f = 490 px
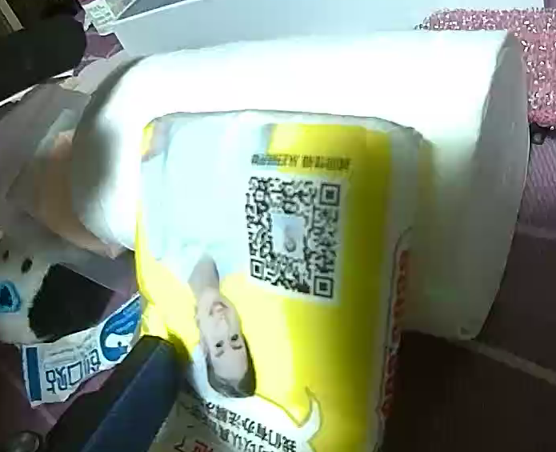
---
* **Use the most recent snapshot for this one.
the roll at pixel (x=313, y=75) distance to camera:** 0.114 m.
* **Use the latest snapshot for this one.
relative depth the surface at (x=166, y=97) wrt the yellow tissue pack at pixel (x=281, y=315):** 0.056 m.
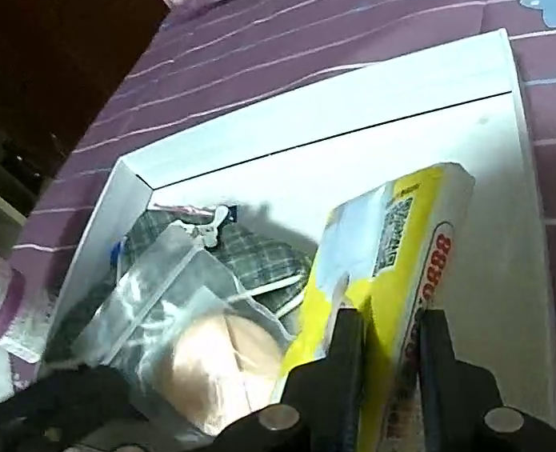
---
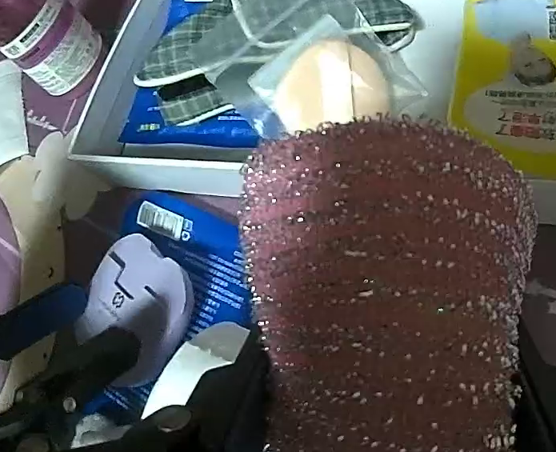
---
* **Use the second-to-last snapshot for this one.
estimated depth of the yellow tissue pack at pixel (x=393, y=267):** 0.112 m.
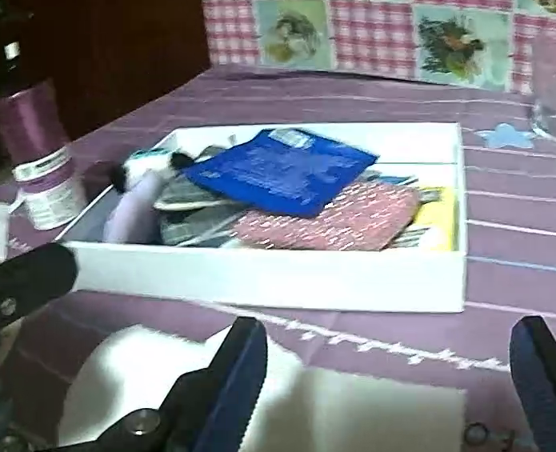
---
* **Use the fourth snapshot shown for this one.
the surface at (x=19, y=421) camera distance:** 0.234 m.
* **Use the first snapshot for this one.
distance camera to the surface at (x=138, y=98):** 0.151 m.
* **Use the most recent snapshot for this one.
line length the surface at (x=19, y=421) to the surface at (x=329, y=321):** 0.189 m.
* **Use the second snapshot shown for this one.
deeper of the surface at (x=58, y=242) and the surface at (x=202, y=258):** The surface at (x=58, y=242).
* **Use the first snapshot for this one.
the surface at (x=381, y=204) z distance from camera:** 0.079 m.
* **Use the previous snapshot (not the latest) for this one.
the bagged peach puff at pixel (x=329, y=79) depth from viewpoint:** 0.210 m.
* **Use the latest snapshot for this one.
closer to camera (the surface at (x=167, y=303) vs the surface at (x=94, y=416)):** The surface at (x=94, y=416).
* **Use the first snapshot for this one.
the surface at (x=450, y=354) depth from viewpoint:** 0.121 m.
